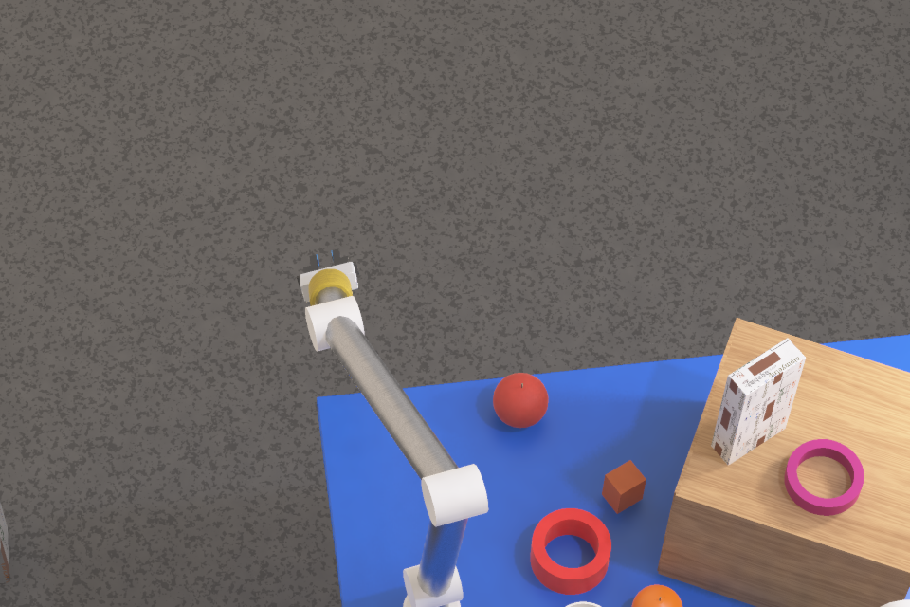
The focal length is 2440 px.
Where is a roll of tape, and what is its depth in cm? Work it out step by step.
Pixel: (577, 527)
Edge pixels: (562, 592), (577, 509)
Size in the image = sqrt((577 - 562)^2 + (592 - 509)^2) = 84 px
Actual size ≈ 11.9 cm
Depth = focal length * actual size / size in the image = 2440 * 11.9 / 84 = 345.7 cm
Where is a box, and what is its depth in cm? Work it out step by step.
Pixel: (757, 401)
Edge pixels: (714, 429), (800, 373)
Size in the image = sqrt((800 - 714)^2 + (429 - 373)^2) = 103 px
Actual size ≈ 14.0 cm
Depth = focal length * actual size / size in the image = 2440 * 14.0 / 103 = 331.7 cm
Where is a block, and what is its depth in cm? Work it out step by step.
Pixel: (624, 487)
Edge pixels: (606, 498), (642, 474)
Size in the image = sqrt((642 - 606)^2 + (498 - 474)^2) = 43 px
Actual size ≈ 6.4 cm
Depth = focal length * actual size / size in the image = 2440 * 6.4 / 43 = 363.2 cm
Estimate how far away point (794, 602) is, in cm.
334.9
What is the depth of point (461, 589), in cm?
326.3
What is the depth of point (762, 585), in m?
3.342
